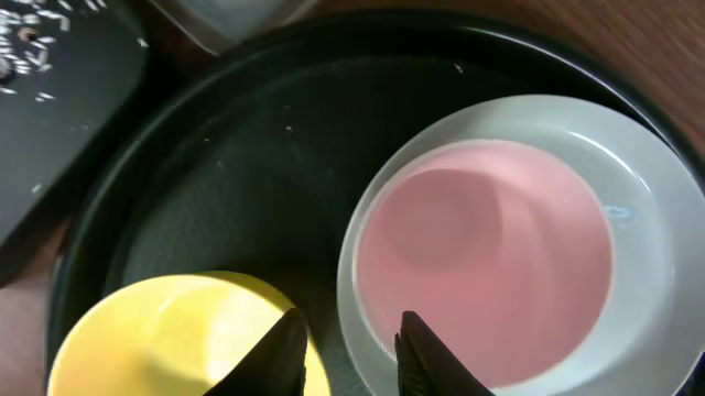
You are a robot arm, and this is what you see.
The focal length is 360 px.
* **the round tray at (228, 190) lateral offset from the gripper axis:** left by 6.7 centimetres
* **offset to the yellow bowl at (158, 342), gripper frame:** left by 10.5 centimetres, down by 8.3 centimetres and forward by 7.1 centimetres
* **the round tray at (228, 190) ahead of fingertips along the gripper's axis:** 10.7 centimetres
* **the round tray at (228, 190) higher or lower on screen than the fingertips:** higher
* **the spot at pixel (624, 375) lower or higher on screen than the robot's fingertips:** lower
